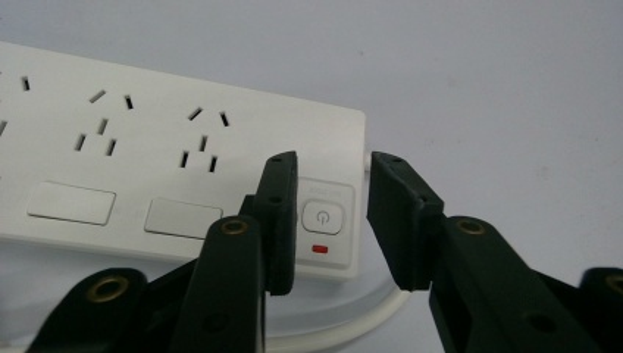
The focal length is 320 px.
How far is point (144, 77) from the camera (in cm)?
15.2
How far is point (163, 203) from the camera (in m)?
0.13
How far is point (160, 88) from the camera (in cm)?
15.1
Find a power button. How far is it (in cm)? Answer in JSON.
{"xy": [321, 219], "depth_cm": 14.0}
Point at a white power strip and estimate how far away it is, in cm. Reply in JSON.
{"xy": [149, 155], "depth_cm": 14.0}
